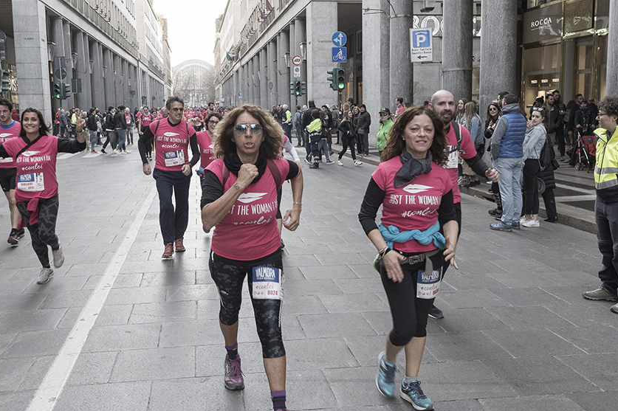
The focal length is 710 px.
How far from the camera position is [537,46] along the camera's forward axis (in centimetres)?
2564

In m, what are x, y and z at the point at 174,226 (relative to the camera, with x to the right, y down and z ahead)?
(-1.60, 0.25, 8.58)

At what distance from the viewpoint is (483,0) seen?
16808 millimetres

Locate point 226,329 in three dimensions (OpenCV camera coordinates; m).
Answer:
(-0.48, 0.72, 4.17)

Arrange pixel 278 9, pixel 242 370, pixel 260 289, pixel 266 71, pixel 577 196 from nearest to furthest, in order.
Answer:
pixel 260 289 → pixel 242 370 → pixel 577 196 → pixel 278 9 → pixel 266 71

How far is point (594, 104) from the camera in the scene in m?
17.9

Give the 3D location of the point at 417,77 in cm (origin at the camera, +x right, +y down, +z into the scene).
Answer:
(496, -586, 3265)

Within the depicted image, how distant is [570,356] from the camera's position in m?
4.80

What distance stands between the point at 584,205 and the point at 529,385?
25.6 ft

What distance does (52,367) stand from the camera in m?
4.73

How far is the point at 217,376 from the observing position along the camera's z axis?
14.7ft

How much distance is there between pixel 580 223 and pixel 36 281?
7151 millimetres

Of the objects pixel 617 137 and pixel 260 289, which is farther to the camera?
pixel 617 137

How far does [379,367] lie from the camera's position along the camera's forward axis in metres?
4.20

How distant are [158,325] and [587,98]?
20.5 m

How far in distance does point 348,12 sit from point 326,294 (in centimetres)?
3880

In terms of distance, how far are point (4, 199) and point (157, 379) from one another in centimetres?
1124

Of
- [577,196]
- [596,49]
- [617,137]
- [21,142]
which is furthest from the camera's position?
[596,49]

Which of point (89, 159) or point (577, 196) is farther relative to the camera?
point (89, 159)

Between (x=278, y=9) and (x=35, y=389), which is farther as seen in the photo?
(x=278, y=9)

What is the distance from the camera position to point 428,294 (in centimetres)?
389

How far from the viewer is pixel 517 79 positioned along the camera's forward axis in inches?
1050

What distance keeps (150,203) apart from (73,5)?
112 feet
